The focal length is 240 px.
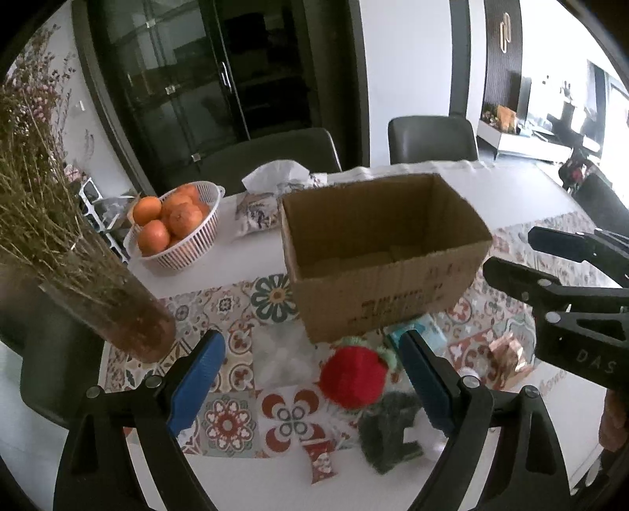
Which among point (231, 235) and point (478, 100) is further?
point (478, 100)

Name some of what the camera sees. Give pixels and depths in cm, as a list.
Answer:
- red knitted toy (351, 377): 23.5 cm
- open cardboard box (377, 251): 41.1 cm
- tissue pack (263, 200): 46.5 cm
- patterned table runner (232, 416): 27.7 cm

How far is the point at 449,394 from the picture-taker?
0.214ft

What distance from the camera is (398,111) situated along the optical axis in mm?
1184

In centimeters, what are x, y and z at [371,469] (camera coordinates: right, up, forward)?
(7.4, -24.9, 21.3)

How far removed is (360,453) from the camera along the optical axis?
0.229 metres

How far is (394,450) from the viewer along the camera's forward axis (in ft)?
0.658

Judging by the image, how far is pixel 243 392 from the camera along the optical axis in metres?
0.298

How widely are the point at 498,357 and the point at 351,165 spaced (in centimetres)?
169.5

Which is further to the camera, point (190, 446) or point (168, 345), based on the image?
point (168, 345)

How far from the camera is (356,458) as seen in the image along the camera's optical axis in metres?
0.226

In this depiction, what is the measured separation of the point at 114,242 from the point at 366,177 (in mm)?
1744

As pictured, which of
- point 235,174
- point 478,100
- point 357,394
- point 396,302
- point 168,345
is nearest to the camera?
point 357,394

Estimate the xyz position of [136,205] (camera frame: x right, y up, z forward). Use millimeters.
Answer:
(-422, 149, 456)

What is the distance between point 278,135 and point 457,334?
23.75 inches

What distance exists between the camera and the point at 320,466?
0.695 ft

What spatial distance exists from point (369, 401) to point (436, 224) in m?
0.275

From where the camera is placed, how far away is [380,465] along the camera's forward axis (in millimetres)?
213
